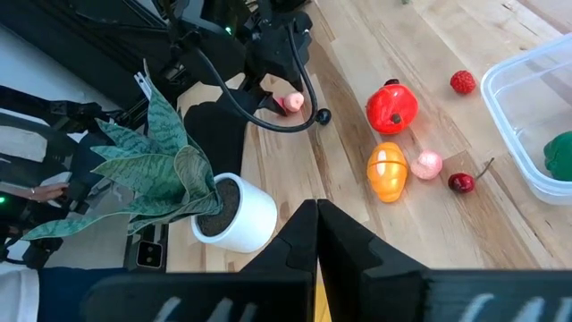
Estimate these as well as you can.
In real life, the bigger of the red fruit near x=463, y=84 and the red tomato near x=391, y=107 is the red tomato.
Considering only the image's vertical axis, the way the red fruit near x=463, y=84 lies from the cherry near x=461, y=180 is up.
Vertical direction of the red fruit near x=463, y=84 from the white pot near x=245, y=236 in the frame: up
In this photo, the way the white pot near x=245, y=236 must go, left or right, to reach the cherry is right.
